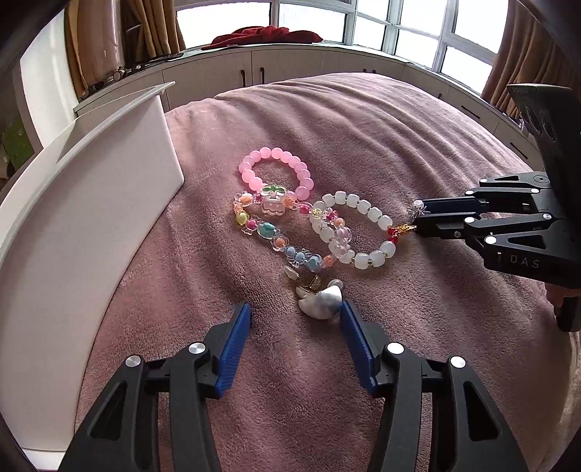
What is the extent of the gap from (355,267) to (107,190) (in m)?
0.168

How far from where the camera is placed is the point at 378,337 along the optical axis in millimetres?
82

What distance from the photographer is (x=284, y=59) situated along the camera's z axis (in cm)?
68.6

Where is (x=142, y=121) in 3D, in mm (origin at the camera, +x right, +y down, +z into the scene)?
(-103, -89, 108)

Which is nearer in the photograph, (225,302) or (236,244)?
(225,302)

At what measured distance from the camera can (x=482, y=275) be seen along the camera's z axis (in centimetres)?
13.0

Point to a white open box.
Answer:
(90, 203)

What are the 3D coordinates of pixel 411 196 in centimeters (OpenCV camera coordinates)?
(10.3, -4.7, 17.1)

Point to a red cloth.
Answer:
(264, 35)

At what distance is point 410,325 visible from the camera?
114mm

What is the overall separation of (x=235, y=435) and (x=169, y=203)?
0.603 feet

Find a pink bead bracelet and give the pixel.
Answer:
[275,174]

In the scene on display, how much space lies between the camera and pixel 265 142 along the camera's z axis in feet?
0.728

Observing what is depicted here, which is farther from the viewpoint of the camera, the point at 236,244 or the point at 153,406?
the point at 236,244

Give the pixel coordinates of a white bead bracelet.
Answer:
[358,228]

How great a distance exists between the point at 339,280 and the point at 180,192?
0.511 feet

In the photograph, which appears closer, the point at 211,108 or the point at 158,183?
the point at 158,183

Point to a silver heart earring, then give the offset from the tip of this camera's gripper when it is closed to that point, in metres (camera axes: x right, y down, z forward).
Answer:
(320, 301), offset (0.015, -0.008, -0.014)

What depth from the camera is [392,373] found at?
0.212 feet

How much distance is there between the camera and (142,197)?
137mm

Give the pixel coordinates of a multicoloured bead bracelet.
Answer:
(270, 228)

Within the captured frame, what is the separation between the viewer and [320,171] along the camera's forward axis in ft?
0.632

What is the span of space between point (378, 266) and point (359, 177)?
87 millimetres
